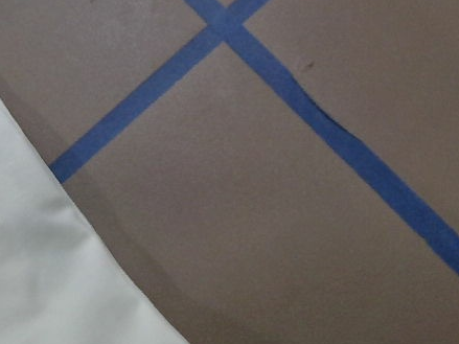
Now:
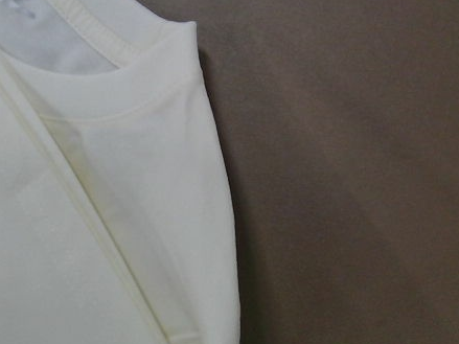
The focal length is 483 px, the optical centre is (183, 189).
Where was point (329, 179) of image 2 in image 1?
out of view
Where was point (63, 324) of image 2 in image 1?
out of view
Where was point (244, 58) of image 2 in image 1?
out of view
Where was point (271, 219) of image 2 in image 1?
out of view
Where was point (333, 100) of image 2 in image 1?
out of view
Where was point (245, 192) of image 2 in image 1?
out of view
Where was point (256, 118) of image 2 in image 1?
out of view
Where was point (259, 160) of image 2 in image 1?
out of view
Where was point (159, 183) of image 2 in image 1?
out of view
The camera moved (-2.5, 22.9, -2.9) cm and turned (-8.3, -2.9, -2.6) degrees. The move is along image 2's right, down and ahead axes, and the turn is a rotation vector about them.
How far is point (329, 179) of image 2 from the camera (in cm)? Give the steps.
Same point in image 1: out of view, so can't triangulate
Depth by eye ≈ 19.5 cm
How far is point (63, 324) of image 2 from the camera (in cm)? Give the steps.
Same point in image 1: out of view, so can't triangulate
Depth by eye ≈ 22.5 cm
